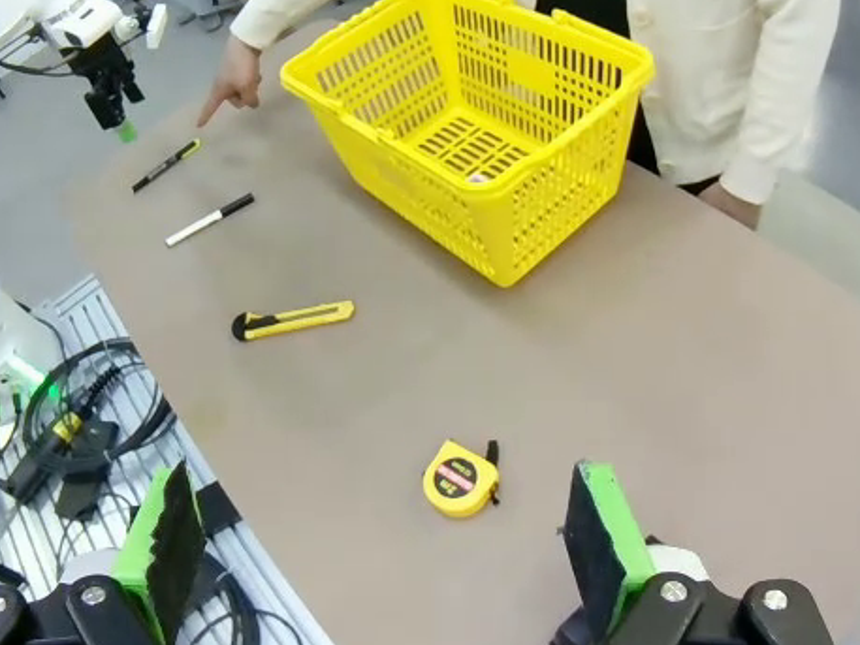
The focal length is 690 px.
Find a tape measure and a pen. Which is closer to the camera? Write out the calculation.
Tape measure: at (460, 476), depth ~ 57.4 cm
Pen: at (196, 141), depth ~ 105.3 cm
Compare the depths: 57.4 < 105.3
Answer: tape measure
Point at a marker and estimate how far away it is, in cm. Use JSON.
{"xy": [238, 204], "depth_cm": 91.8}
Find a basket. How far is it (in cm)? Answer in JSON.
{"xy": [477, 110], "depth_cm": 89.7}
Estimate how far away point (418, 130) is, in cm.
90.2
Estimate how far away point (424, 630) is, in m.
0.515
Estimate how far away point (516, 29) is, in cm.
74.4
